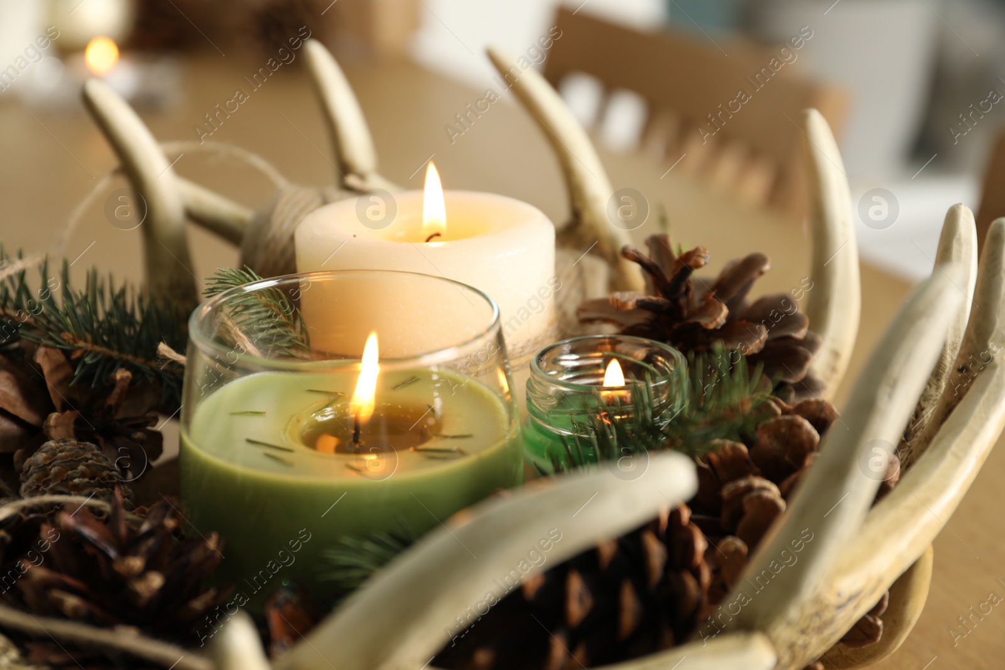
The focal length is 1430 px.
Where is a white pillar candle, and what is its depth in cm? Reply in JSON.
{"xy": [448, 252], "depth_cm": 41.9}
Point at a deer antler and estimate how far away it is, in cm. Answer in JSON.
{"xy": [831, 252], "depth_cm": 46.2}
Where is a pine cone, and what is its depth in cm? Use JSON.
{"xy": [713, 314], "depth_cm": 43.6}
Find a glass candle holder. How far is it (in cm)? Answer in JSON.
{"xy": [340, 418], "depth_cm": 36.7}
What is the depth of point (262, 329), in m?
0.397
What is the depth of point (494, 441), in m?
0.369
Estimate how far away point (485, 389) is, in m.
0.375
